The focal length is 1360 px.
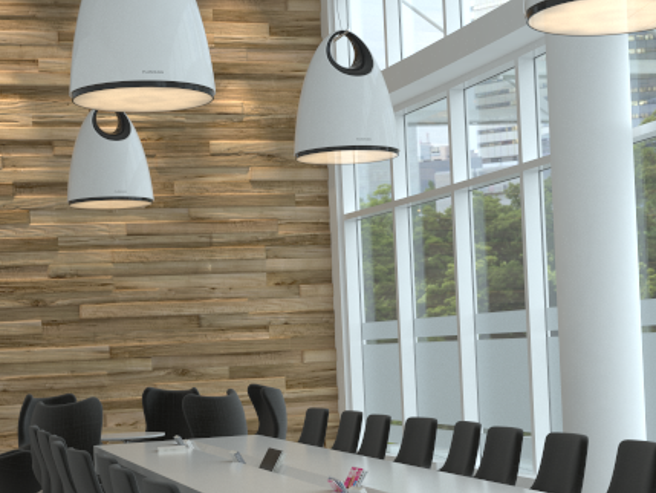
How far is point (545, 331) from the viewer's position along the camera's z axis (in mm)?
13010

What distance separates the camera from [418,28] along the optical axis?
621 inches

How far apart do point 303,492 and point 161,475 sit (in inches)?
69.3

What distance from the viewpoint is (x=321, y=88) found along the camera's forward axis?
36.3 ft

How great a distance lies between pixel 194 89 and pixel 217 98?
9.39 m

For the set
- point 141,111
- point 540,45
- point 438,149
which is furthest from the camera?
point 438,149

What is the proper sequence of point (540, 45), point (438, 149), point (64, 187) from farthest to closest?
point (64, 187), point (438, 149), point (540, 45)

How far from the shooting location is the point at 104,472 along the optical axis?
298 inches

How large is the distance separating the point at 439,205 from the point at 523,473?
11.8ft

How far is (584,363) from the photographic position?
34.6ft

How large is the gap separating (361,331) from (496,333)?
12.0ft

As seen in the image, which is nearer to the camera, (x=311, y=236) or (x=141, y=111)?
(x=141, y=111)

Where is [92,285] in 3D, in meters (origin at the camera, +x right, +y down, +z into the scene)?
(-2.90, 0.49, 16.84)

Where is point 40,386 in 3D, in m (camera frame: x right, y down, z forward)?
(-3.50, 1.71, 16.58)

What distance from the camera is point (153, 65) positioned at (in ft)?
26.3

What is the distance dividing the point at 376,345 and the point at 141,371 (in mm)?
2962

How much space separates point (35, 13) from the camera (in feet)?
55.6

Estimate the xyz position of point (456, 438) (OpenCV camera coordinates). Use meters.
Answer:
(0.89, 1.33, 9.31)

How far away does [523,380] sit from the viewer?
13449 mm

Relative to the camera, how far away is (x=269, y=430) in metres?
14.5

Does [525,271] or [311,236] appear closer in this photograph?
[525,271]

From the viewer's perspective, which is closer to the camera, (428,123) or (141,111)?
(141,111)

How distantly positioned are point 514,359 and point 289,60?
5945 mm
